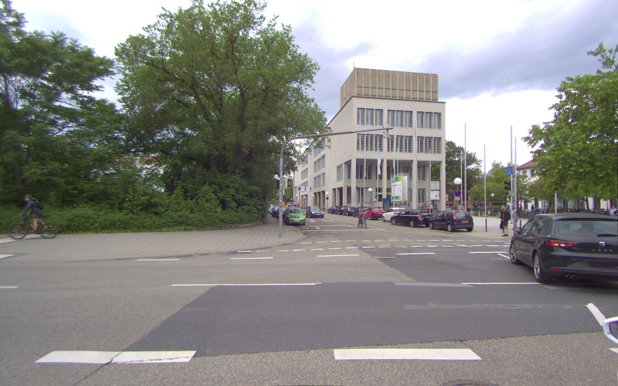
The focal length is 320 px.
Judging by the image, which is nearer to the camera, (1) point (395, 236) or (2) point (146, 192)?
(1) point (395, 236)

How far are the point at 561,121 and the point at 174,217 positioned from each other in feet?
84.3

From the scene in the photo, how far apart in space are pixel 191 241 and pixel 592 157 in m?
27.3

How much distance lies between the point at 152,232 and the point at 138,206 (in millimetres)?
3255

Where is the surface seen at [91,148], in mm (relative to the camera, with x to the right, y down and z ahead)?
(-12420, -2520, 17892)

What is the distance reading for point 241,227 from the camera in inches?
800

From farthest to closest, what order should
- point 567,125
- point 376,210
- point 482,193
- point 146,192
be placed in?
point 482,193, point 376,210, point 567,125, point 146,192

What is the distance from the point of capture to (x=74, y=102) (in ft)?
70.6

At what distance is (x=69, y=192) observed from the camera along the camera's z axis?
57.1 ft

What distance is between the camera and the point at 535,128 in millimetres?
20376

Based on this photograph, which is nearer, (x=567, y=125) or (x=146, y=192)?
(x=146, y=192)

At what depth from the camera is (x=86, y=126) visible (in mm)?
19069

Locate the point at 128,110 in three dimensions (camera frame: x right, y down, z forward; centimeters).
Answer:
(-1366, -606, 2367)

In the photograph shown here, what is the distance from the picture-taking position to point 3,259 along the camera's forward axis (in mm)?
9052

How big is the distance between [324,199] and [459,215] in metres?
52.8

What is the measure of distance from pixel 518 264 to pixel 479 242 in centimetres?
544

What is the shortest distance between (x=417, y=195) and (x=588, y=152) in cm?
4255

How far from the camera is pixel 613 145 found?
62.0ft

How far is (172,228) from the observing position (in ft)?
58.5

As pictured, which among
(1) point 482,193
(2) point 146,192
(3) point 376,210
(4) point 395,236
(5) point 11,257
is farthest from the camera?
(1) point 482,193

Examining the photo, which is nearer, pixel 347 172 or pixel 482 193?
pixel 482 193

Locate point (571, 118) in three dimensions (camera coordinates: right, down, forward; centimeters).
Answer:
(1743, -495, 2127)

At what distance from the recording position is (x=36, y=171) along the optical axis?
1552cm
